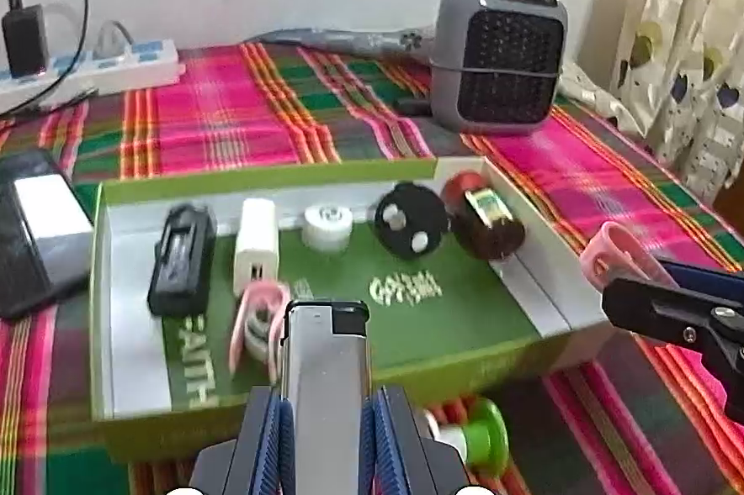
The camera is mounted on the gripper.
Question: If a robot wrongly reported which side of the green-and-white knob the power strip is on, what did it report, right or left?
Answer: right

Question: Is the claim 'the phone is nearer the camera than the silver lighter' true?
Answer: no

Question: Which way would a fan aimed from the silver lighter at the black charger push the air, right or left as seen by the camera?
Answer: left

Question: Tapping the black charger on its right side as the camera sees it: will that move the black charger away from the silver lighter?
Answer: yes

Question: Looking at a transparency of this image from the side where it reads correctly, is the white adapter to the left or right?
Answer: left

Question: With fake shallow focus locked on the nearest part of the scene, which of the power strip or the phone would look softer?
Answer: the power strip

